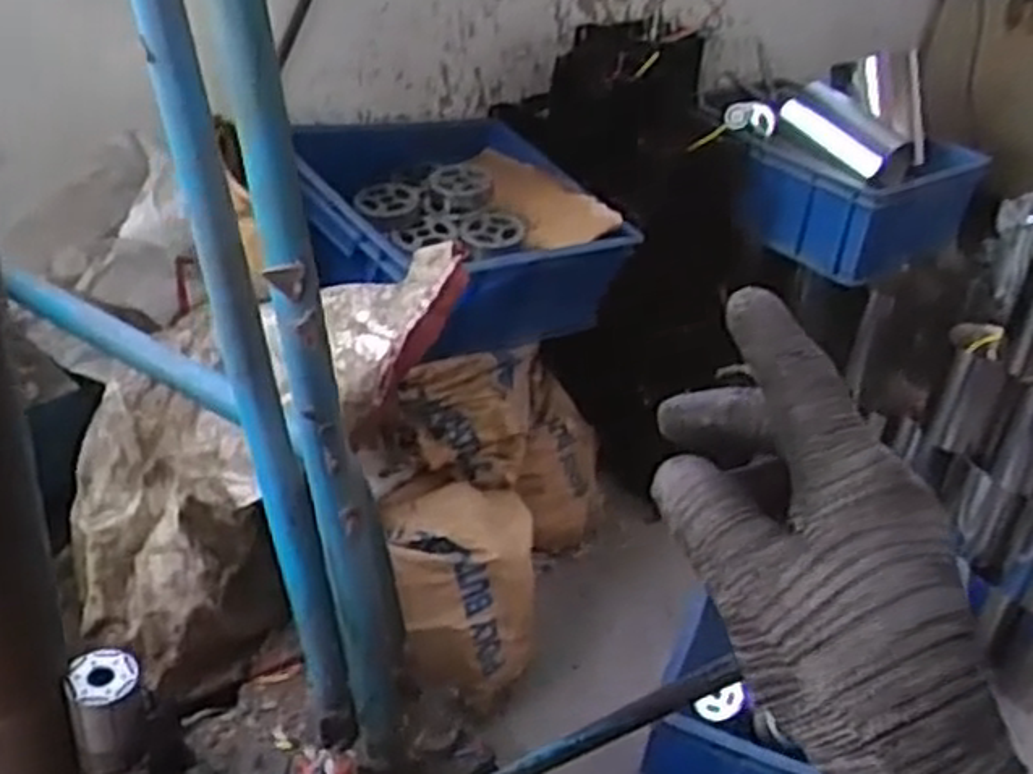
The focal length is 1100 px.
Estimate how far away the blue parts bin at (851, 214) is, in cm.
160.7
